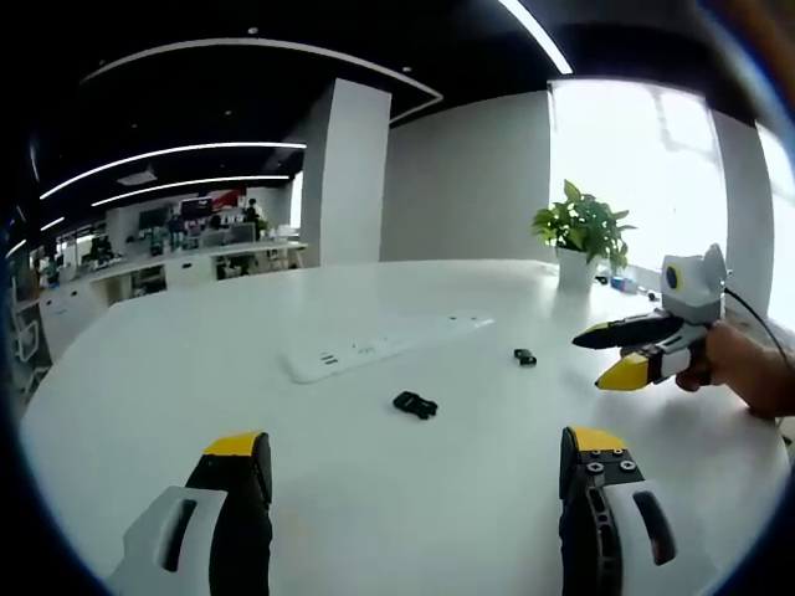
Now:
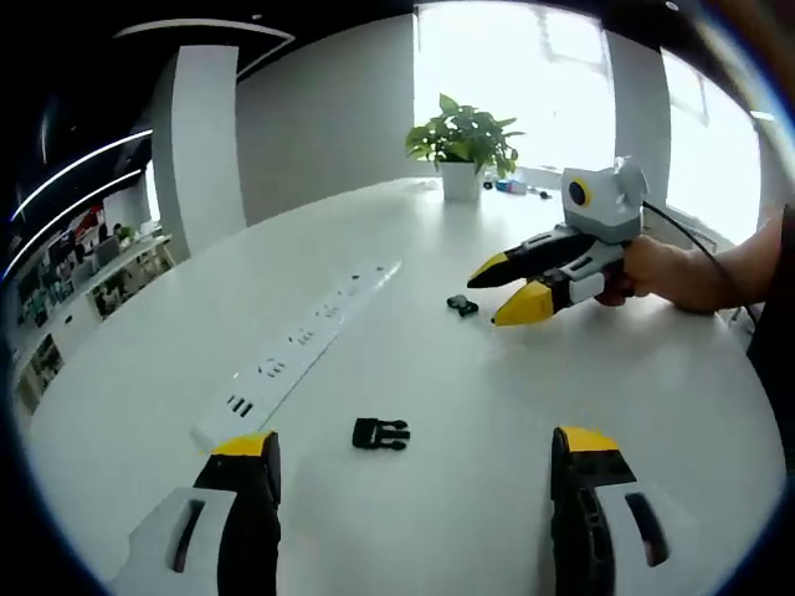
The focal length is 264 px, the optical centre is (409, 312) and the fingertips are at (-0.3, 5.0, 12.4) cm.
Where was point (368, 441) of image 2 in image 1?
[403, 404]
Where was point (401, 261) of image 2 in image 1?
[495, 318]
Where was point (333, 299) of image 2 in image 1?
[427, 326]
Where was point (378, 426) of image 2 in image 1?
[415, 399]
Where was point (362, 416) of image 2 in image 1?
[408, 390]
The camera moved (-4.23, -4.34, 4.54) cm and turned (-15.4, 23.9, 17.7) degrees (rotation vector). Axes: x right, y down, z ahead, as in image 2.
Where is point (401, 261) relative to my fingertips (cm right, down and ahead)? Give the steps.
Match in image 1: (495, 318)
Lens distortion: too large to triangulate
Depth ≈ 34.8 cm
Right of the camera = (x − centre x) × depth ÷ focal length = (401 − 409) × 34.8 ÷ 264 = -1.1 cm
Down from the camera = (y − centre y) × depth ÷ focal length = (261 − 312) × 34.8 ÷ 264 = -6.7 cm
From the fingertips = (right, down, depth) − fingertips = (-1.1, -6.7, 34.8) − (-0.3, 5.0, 12.4) = (-0.8, -11.7, 22.4) cm
Would closing now pinch that exact spot? no
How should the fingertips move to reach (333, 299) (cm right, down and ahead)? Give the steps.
Match in image 1: (427, 326)
Lens distortion: small
Without the rotation = (427, 326) rotated by (15.4, -23.9, -17.7) degrees = (305, 264)
Parallax in y = 264 − 299 = -35 px
Pixels from centre = 264 − 312 = -48 px
Depth = (focal length × move down − pixels from centre × move ahead) ÷ parallax = (264 × (-4.34) − (-48) × 4.54) ÷ (-35) = (-1145.76 − (-217.92)) ÷ (-35) = -927.84 ÷ (-35) = 26.5 cm
Right of the camera ≈ -7.9 cm
Down from the camera ≈ -1.3 cm
From the fingertips = (right, down, depth) − fingertips = (-7.9, -1.3, 26.5) − (-0.3, 5.0, 12.4) = (-7.6, -6.3, 14.1) cm
Would closing now pinch that exact spot? no
